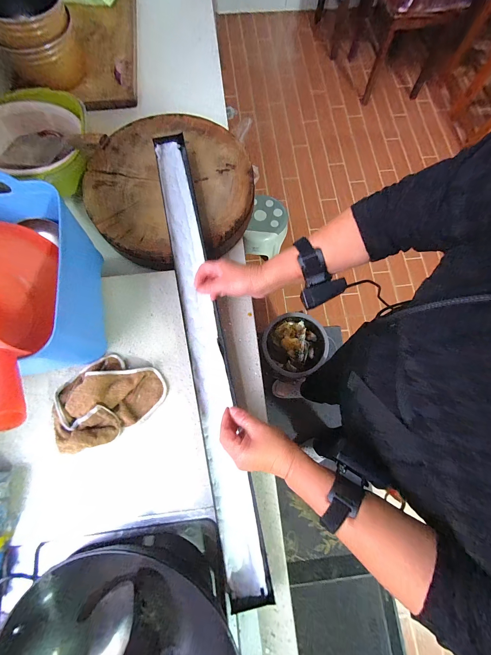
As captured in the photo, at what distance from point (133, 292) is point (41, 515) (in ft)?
1.440

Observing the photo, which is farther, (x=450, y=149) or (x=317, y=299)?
(x=450, y=149)

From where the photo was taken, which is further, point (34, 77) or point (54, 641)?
point (34, 77)

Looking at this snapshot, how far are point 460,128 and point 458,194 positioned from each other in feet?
7.392

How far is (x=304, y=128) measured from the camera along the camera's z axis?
1.748 m

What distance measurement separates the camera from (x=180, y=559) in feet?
1.514

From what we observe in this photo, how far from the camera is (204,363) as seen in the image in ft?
1.665

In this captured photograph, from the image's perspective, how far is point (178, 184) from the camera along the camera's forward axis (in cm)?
58.9

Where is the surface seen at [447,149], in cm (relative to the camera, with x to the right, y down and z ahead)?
(130.3, -114.9, 171.1)

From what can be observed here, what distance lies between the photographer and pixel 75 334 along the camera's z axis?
0.462 metres

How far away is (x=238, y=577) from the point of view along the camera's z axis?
1.433 ft

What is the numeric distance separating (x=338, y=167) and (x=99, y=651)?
208.9 centimetres

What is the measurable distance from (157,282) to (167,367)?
183mm

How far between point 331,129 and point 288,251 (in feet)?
6.064

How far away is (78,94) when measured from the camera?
786 mm

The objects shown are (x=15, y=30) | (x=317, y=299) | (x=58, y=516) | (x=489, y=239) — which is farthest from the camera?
(x=15, y=30)

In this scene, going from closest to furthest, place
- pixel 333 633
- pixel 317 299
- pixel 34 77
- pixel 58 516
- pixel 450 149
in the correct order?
pixel 317 299
pixel 58 516
pixel 34 77
pixel 333 633
pixel 450 149

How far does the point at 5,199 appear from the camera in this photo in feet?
1.491

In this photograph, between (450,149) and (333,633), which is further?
(450,149)

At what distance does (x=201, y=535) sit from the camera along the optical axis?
47.8 cm

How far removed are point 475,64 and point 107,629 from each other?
3.035 meters

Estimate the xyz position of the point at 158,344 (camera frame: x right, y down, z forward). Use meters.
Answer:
(-0.176, 0.034, 0.536)

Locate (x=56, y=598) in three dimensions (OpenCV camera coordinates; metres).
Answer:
(-0.305, 0.437, 0.427)
